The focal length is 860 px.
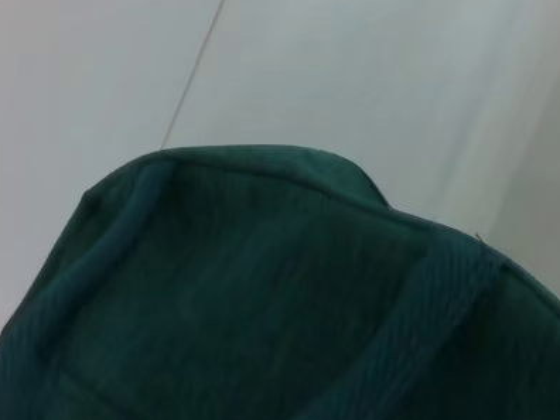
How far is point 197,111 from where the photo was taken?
0.652 m

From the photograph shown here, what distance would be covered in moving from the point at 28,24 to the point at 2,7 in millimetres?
21

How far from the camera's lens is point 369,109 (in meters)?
0.890

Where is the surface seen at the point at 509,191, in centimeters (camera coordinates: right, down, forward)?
(39.1, -3.1, 145.0)

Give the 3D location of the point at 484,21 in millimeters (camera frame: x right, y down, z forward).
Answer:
(253, -234, 1062)

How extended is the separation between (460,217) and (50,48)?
86.6cm

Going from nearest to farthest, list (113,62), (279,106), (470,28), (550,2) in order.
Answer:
(113,62) < (279,106) < (470,28) < (550,2)

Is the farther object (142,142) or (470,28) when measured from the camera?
(470,28)

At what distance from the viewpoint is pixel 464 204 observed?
4.167 ft

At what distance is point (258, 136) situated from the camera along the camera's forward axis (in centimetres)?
73.3

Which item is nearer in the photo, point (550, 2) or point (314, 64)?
point (314, 64)

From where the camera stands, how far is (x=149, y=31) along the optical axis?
0.578 m

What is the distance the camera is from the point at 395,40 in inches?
34.52

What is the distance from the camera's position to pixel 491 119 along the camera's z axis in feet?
4.012

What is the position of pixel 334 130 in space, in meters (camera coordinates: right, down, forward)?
(0.053, -0.078, 0.843)

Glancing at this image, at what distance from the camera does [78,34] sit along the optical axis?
529mm

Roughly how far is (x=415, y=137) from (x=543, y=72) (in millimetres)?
448

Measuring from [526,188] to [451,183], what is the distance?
317 millimetres

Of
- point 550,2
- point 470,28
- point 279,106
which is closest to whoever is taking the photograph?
point 279,106

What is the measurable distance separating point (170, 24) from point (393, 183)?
484 millimetres

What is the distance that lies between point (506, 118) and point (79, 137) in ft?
2.833

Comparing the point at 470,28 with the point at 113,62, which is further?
the point at 470,28

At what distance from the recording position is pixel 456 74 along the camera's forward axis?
1049 mm
